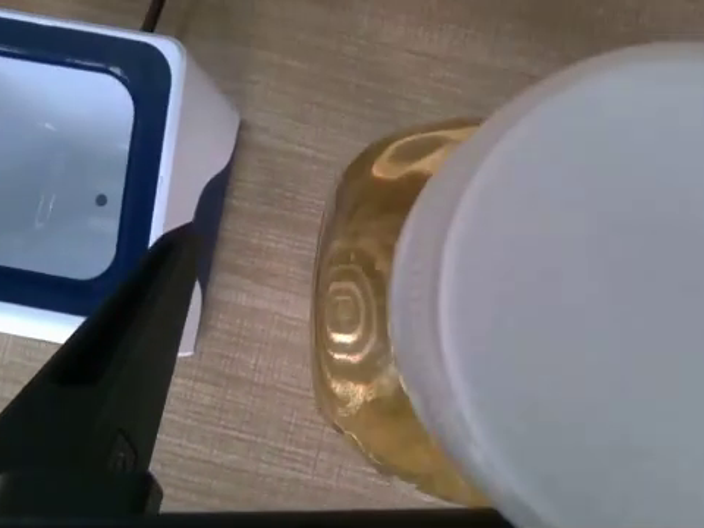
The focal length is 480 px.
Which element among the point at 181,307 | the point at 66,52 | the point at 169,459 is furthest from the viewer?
the point at 169,459

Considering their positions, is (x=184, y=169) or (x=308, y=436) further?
(x=308, y=436)

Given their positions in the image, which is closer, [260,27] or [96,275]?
[96,275]

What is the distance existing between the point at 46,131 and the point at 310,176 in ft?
0.339

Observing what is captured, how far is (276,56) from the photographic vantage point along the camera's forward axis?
22.2cm

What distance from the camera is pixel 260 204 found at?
21.7 cm

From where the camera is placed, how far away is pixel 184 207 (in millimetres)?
172

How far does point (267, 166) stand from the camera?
0.218m

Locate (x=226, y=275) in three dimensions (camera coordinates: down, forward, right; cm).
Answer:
(0.5, 21.5, -5.7)

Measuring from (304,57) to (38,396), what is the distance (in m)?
0.191

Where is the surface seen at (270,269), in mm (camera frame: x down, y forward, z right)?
(2, 216, -37)

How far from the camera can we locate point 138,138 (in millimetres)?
152

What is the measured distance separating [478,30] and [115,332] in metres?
0.209

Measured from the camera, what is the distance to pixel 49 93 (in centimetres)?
15.3

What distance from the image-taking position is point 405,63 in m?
0.221

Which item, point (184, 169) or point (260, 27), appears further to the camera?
point (260, 27)

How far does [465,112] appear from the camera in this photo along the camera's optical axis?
0.718 ft

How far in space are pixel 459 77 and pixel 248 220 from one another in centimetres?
11.8

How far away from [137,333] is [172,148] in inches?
3.39

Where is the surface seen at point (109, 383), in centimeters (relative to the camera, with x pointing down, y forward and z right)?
(2.0, 7.8, -4.0)

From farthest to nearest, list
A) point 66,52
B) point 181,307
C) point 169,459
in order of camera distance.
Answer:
point 169,459, point 66,52, point 181,307

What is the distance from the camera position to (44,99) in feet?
0.503

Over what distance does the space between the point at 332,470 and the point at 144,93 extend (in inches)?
6.60
